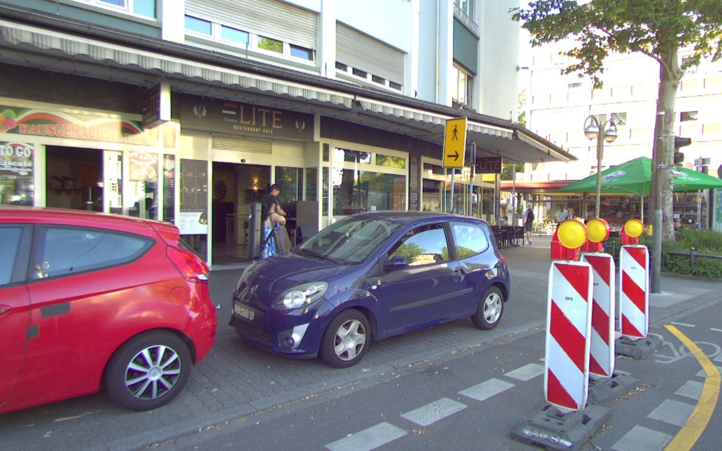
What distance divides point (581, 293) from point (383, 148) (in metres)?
6.49

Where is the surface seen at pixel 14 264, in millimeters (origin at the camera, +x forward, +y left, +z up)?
(3241, 2230, -239)

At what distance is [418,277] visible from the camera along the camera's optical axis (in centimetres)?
521

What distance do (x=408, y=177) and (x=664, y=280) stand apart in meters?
7.00

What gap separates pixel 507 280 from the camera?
6.27m

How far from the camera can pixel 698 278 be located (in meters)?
10.2

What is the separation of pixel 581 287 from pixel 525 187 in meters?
25.6

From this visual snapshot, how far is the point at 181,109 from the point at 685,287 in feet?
34.0

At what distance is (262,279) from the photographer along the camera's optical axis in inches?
194

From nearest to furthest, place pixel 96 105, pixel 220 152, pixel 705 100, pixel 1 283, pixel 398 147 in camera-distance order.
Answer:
1. pixel 1 283
2. pixel 96 105
3. pixel 220 152
4. pixel 398 147
5. pixel 705 100

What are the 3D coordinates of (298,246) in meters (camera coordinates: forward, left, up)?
(5.81, 0.74, -0.24)

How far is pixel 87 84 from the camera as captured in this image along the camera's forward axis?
8430 millimetres

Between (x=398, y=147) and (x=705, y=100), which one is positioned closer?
(x=398, y=147)

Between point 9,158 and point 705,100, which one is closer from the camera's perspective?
point 9,158

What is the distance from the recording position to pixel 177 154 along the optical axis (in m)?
10.0

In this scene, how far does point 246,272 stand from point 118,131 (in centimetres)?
510

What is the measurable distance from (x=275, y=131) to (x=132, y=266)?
7243 millimetres

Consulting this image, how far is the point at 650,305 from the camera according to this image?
7.46 metres

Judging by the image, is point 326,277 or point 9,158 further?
point 9,158

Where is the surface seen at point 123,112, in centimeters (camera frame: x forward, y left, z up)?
(877, 422, 195)

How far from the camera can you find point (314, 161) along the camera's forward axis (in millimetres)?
11471

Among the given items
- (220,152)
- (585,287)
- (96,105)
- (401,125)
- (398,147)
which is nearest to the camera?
(96,105)

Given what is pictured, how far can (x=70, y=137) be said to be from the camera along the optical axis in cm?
828
